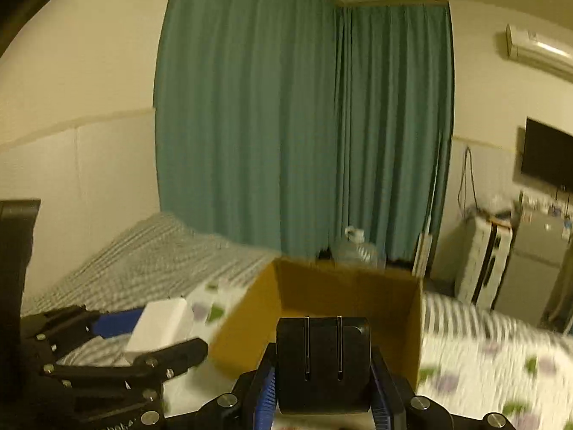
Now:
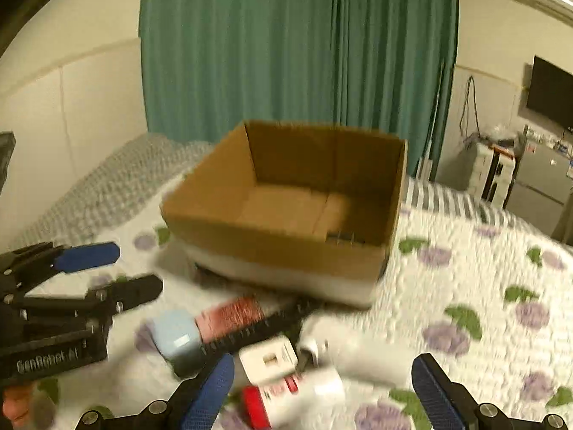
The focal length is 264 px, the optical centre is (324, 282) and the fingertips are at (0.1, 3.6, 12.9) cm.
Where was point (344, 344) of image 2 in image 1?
out of view
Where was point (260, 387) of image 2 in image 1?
out of view
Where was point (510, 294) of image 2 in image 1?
[507, 408]
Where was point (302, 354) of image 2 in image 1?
out of view
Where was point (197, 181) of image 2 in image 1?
[235, 321]
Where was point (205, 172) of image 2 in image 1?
[241, 312]
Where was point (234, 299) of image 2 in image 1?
out of view
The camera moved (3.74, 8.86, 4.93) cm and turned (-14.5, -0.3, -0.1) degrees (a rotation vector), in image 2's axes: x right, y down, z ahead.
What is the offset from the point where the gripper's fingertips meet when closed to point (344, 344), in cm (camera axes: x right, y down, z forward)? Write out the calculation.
Match in image 1: out of view, so can't triangulate
Depth by eye ≈ 20.7 cm
Right of the camera = (x − centre x) × depth ÷ focal length = (344 − 324) × 20.7 ÷ 264 = 1.6 cm
Down from the camera = (y − centre y) × depth ÷ focal length = (344 − 282) × 20.7 ÷ 264 = 4.9 cm
From the fingertips = (right, down, depth) − fingertips = (1.6, 4.9, 20.7) − (0.1, 3.6, 12.9) = (1.5, 1.3, 7.8) cm
Between the fingers? no
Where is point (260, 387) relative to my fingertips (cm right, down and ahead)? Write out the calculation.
Match in image 1: out of view, so can't triangulate
Depth by eye ≈ 18.1 cm
Right of the camera ≈ -4.7 cm
Down from the camera ≈ 7.7 cm
From the fingertips = (right, down, depth) − fingertips = (-4.7, 7.7, 18.1) − (0.1, 3.6, 12.9) = (-4.8, 4.1, 5.2) cm
Between the fingers? no
